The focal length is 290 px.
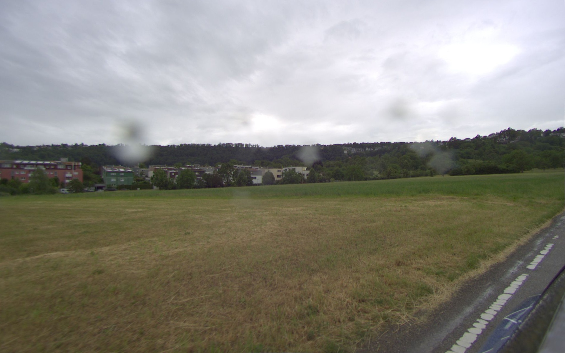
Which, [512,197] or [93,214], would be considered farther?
[512,197]

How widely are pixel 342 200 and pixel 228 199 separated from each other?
7828 millimetres

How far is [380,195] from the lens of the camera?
61.6 feet

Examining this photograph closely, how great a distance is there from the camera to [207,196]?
24489mm

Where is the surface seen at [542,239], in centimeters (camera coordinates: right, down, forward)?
(644, 155, 712)

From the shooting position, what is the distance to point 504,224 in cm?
845

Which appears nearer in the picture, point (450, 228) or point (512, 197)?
point (450, 228)

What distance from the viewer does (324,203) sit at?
15551mm

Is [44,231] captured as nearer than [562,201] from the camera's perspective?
Yes

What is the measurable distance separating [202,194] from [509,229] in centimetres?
2222

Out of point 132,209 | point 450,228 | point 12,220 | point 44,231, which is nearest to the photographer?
point 450,228

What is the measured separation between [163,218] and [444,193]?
53.1 ft

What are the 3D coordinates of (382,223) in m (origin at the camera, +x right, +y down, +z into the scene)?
(2.96, 1.37, 8.31)

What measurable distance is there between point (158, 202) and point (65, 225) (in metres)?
10.3

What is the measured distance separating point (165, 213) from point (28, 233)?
503cm

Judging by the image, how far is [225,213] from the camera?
12.2 metres

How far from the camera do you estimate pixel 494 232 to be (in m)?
7.39

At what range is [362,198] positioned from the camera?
18.1 m

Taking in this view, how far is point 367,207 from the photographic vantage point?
12452 millimetres

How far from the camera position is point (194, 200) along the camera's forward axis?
2079 cm

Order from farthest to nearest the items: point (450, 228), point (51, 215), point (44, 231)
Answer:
point (51, 215) → point (44, 231) → point (450, 228)

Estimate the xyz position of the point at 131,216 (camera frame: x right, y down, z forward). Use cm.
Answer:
(-598, 170, 1184)

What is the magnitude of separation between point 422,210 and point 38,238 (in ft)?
39.9
